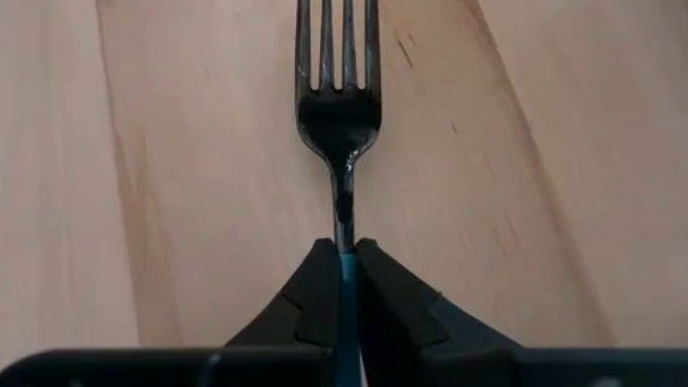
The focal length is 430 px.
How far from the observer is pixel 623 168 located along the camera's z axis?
0.145 meters

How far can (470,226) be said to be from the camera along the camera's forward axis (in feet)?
0.457

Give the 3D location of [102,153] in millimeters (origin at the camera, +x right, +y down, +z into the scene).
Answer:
(-84, -14, 143)

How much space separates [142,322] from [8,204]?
6.4 centimetres

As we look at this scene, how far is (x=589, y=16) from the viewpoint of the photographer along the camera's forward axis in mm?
158

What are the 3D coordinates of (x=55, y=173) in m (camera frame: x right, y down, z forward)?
(-0.100, -0.007, 0.141)

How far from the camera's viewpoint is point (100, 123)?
14.6 cm

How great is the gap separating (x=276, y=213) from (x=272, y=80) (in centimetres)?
4.8

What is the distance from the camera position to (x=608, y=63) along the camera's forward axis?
0.505 feet

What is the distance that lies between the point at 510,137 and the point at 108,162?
0.448ft

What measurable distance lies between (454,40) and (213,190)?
0.327ft

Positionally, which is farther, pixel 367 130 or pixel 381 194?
pixel 381 194

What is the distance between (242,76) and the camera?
151 mm

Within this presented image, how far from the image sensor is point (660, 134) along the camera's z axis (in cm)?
14.8

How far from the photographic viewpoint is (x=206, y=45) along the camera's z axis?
0.503ft

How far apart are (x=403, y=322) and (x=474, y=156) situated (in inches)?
3.47

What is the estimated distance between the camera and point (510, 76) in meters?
0.152

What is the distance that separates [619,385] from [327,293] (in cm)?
4.6

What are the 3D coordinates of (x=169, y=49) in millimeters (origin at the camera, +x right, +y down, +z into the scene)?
(-65, -53, 153)

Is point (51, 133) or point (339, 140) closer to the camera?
point (339, 140)
